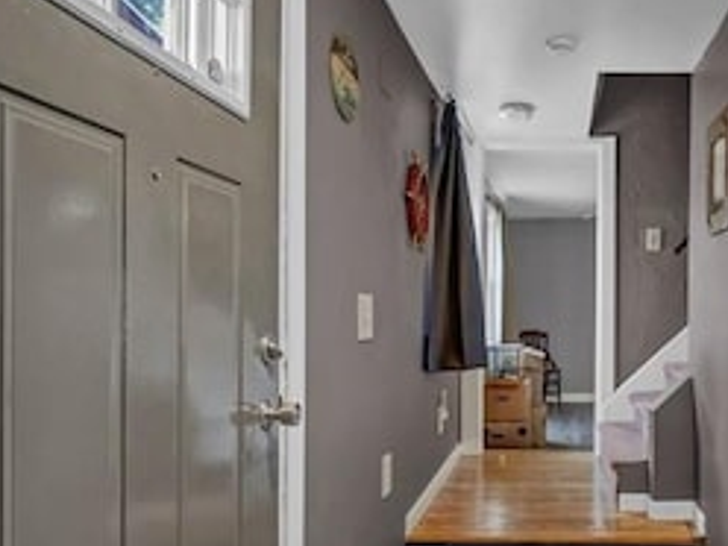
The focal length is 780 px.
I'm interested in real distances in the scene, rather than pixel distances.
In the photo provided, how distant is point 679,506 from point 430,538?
1.11m

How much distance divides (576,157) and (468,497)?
113 inches

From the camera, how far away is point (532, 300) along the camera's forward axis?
9.52 metres

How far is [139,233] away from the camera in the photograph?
128cm

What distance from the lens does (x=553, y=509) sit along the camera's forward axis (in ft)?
11.7

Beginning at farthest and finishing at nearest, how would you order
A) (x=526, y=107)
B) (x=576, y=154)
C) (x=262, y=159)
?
1. (x=576, y=154)
2. (x=526, y=107)
3. (x=262, y=159)

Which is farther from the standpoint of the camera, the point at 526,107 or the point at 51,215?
the point at 526,107

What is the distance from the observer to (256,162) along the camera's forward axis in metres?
1.71

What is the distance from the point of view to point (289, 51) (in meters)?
1.89

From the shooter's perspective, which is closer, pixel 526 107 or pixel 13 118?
pixel 13 118

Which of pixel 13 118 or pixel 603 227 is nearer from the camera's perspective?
pixel 13 118

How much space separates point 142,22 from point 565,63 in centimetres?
246

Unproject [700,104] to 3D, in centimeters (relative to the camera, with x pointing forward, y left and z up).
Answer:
(314, -145, 74)

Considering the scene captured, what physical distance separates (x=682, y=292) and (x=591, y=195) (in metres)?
3.49

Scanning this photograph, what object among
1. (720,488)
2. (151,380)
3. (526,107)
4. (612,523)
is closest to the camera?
(151,380)

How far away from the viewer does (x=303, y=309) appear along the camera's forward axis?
193 centimetres

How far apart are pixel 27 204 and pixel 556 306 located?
29.1 feet

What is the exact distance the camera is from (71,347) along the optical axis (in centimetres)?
112

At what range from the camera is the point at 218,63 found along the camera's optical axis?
5.27 ft

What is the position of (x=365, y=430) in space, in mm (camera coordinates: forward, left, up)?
(2626, -30, -519)

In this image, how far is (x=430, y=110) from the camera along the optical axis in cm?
388

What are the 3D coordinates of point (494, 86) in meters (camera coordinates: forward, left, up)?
(3.90, -0.68, 0.93)

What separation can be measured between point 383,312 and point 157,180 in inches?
65.1
